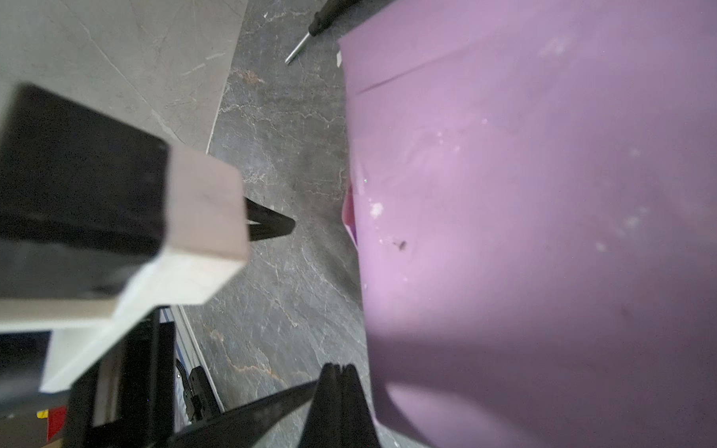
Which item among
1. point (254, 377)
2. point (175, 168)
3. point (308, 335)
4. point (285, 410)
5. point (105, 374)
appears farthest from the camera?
point (254, 377)

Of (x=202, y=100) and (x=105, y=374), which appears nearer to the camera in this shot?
(x=105, y=374)

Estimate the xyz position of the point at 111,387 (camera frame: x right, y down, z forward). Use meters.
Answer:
(-0.096, 0.059, 0.096)

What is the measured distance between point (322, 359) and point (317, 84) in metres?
0.204

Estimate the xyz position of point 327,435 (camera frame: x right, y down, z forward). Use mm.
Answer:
(-8, 48, 64)

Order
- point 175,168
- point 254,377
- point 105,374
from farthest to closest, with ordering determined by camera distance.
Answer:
point 254,377 > point 105,374 > point 175,168

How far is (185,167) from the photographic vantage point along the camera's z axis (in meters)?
0.063

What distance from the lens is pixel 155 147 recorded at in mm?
59

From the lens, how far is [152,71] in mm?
304

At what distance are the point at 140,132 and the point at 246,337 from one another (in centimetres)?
26.9

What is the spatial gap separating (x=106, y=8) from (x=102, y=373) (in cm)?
33.9

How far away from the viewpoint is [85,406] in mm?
87

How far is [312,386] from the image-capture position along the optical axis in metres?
0.139

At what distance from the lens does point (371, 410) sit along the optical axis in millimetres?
187

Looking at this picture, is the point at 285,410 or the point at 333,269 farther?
the point at 333,269

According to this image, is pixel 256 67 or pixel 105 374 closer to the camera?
pixel 105 374

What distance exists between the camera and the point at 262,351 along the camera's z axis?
264mm

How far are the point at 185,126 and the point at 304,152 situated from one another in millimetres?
261

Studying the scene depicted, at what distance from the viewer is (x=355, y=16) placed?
0.182 meters

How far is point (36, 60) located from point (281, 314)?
0.335 m

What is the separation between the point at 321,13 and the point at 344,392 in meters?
0.218

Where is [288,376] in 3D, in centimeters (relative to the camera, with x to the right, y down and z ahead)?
(-6.5, 13.2, 24.0)

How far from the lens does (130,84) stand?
0.298 meters
